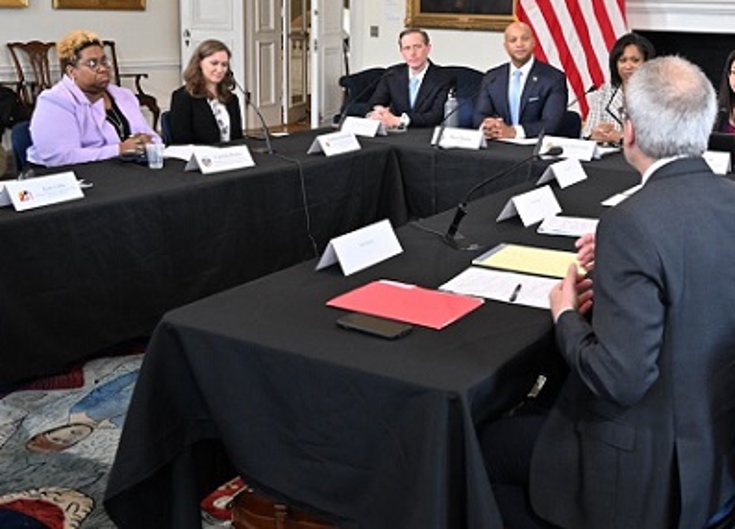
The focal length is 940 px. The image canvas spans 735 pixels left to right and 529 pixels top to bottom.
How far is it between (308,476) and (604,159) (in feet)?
8.69

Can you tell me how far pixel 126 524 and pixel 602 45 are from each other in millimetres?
5783

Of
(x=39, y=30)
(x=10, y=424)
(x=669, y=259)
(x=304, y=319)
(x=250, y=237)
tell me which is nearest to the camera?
(x=669, y=259)

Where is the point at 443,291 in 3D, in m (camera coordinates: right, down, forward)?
(0.17, 0.06, 2.06)

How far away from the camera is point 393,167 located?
4.42 m

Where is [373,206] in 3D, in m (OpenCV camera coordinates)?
(0.03, -0.27, 4.38)

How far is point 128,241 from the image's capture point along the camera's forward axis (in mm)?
3150

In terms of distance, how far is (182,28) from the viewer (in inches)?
353

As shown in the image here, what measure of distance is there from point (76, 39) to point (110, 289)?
1257mm

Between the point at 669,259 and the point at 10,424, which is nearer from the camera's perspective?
the point at 669,259

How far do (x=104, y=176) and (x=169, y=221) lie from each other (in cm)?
33

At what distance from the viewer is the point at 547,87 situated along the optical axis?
4.87 m

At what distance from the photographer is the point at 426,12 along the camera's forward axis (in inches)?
326

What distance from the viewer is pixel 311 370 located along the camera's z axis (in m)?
1.67

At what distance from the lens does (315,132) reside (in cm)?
473

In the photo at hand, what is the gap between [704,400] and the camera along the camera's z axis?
154 centimetres

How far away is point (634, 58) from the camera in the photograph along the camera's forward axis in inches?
186

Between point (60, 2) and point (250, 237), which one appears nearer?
point (250, 237)

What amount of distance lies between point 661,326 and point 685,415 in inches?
7.1

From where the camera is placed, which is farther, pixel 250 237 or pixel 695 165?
pixel 250 237

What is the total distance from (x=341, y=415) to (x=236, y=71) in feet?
25.6

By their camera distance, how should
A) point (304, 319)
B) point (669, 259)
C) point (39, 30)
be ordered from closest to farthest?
point (669, 259), point (304, 319), point (39, 30)

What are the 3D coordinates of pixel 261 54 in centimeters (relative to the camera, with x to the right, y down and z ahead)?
(-106, -211, 948)
